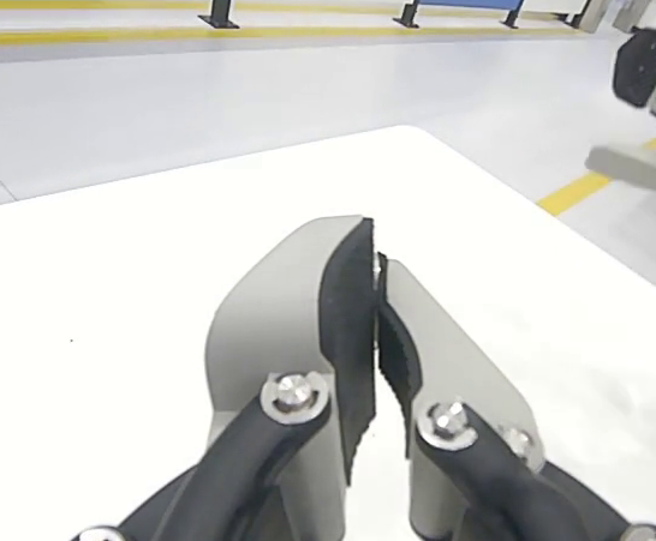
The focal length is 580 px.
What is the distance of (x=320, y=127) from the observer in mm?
2087

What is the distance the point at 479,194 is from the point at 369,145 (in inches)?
5.95

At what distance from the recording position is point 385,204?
624mm

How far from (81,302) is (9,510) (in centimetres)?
15.1

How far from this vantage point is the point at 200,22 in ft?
8.100

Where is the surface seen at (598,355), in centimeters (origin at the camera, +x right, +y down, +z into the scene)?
(26.1, 8.3, 52.8)

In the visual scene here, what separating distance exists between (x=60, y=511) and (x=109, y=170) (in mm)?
1390

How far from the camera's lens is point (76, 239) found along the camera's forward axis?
461mm

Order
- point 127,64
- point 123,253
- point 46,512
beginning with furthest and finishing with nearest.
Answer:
point 127,64
point 123,253
point 46,512

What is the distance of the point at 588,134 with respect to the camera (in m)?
2.878

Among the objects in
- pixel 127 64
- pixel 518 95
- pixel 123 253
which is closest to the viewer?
pixel 123 253

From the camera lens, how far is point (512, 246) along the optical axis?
0.632 m

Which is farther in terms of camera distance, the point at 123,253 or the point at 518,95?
the point at 518,95

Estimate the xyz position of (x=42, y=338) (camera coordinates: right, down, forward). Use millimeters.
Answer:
(-183, 44, 387)

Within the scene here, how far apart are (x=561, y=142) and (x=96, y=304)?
8.849 ft

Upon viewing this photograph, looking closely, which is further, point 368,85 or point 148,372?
point 368,85

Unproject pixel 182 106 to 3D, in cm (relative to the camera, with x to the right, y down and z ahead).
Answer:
(-47.2, -53.5, 192.2)

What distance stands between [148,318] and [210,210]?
5.67 inches

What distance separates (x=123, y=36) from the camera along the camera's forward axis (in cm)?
215.4

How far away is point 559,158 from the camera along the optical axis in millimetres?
2515

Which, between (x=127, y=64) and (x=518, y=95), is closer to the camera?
(x=127, y=64)

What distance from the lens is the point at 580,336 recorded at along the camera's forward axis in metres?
0.542

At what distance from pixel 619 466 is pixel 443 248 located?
0.265m
